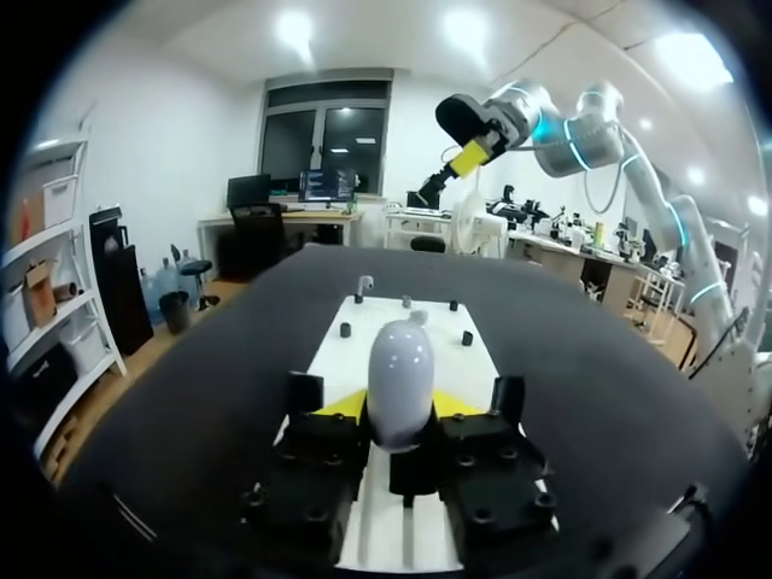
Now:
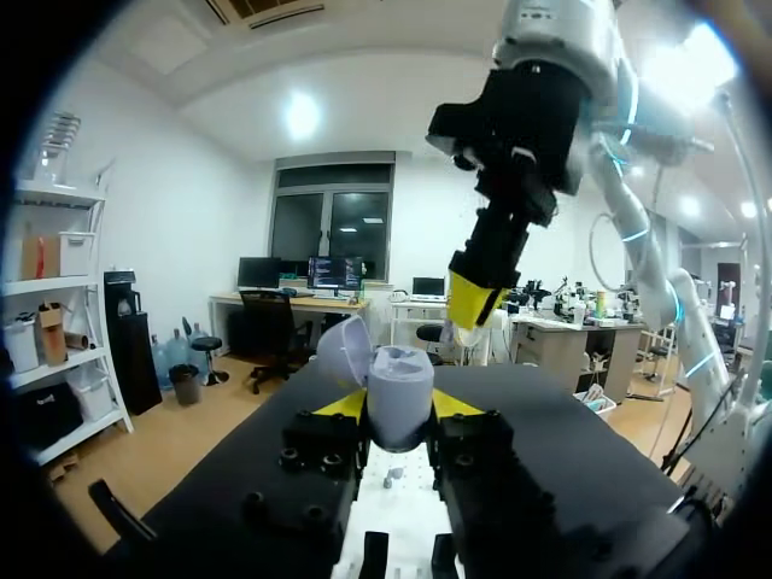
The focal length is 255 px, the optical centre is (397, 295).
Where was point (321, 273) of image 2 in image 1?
[313, 186]
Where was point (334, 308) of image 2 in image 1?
[326, 219]
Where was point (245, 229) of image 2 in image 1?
[233, 149]
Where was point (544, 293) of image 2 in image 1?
[542, 215]
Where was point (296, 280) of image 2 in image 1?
[286, 196]
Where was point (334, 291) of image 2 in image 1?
[326, 203]
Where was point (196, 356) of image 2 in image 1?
[185, 282]
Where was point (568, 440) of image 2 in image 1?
[589, 324]
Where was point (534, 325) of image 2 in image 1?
[532, 242]
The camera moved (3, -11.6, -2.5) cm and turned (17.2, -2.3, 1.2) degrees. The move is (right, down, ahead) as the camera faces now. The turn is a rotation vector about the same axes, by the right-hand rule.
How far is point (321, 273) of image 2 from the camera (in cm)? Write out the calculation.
Match in image 1: (313, 186)
Lens distortion: too large to triangulate
Depth by eye ≈ 250.8 cm
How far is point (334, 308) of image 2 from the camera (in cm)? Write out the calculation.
Match in image 1: (326, 219)
Lens distortion: small
Without the rotation = (326, 219) rotated by (-17.2, 2.3, -1.2) degrees = (339, 299)
Parallax in y = 299 − 308 = -9 px, too small to triangulate
Depth by eye ≈ 211.9 cm
